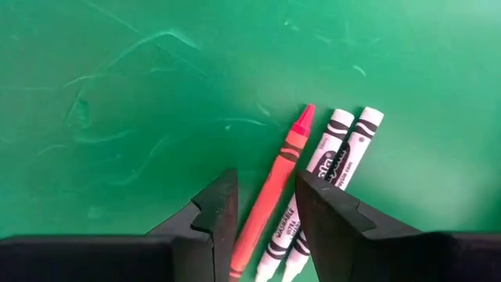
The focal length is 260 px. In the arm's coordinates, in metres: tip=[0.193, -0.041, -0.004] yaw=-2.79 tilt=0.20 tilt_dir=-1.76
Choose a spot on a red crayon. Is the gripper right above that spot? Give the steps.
Red crayon: pixel (274, 188)
Where the gripper would land: (272, 180)
Offset right in the picture ≈ 0.001 m
Offset up in the picture ≈ -0.004 m
Picture right, in the arm's axes = (cos(yaw), sin(yaw)) = (cos(-2.79), sin(-2.79)) = (-0.939, -0.344)
Picture up, in the arm's axes = (-sin(yaw), cos(yaw)) = (0.344, -0.939)
Move = offset right * picture right + offset up * picture up = 0.001 * (-0.939, -0.344) + (-0.004) * (0.344, -0.939) = (-0.002, 0.003) m
New position = tip + move = (0.193, -0.041) + (-0.002, 0.003) = (0.191, -0.038) m
Distance to move = sqrt((-0.002)^2 + 0.003^2) = 0.004 m
Lined up (within 0.02 m)? 0.004 < 0.02, so yes
